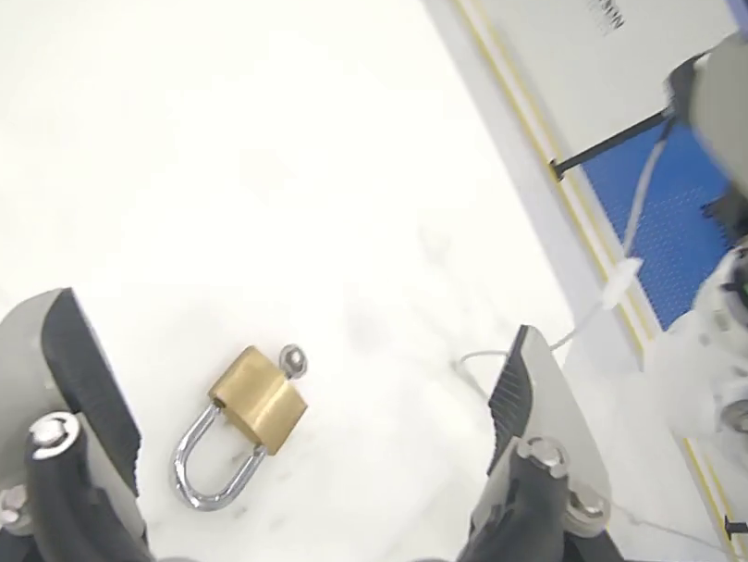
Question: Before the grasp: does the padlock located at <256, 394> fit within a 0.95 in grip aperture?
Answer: Nope

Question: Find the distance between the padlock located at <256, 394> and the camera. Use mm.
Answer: 215 mm or so.

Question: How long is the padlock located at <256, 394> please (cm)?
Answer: Estimated 9.8 cm.

